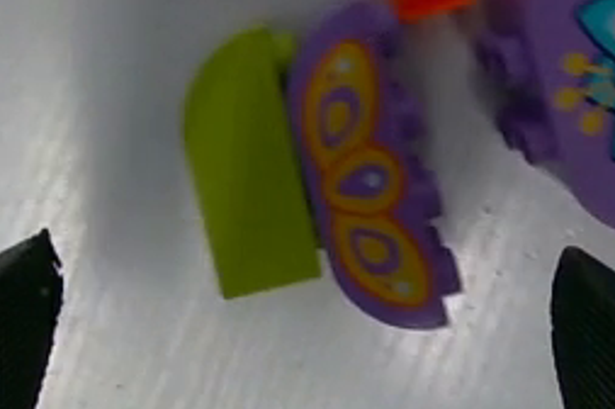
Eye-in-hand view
If this photo were flipped left-to-right, would the green brick seen at column 249, row 195 be to the left or right of the purple brick seen at column 373, row 169?
Answer:
Right.
If the green brick seen at column 249, row 195 were moved to the other side of the purple brick seen at column 373, row 169, which way would it travel in the picture, left or right?
Answer:
Right.
